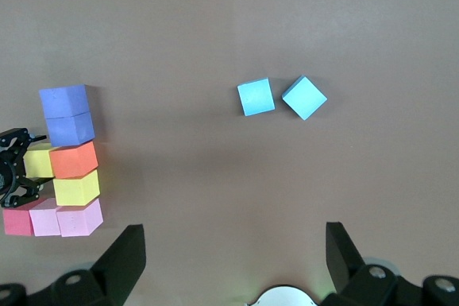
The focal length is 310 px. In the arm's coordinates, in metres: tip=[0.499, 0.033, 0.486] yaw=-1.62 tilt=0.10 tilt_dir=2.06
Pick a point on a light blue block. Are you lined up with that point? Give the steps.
Light blue block: pixel (304, 98)
Spot straight below the gripper: (268, 109)
Error right in the picture ≈ 0.069 m
Error up in the picture ≈ 0.019 m
Picture right, in the arm's axes = (cos(yaw), sin(yaw)) = (cos(-1.62), sin(-1.62)) = (-0.049, -0.999)
Picture up, in the arm's axes = (-sin(yaw), cos(yaw)) = (0.999, -0.049)
Move = error right * picture right + error up * picture up = 0.069 * (-0.049, -0.999) + 0.019 * (0.999, -0.049) = (0.016, -0.070) m
New position = tip + move = (0.499, 0.033) + (0.016, -0.070) = (0.515, -0.037) m
Distance to move = sqrt(0.016^2 + (-0.070)^2) = 0.072 m
Lined up (within 0.02 m)? 0.072 >= 0.02, so no
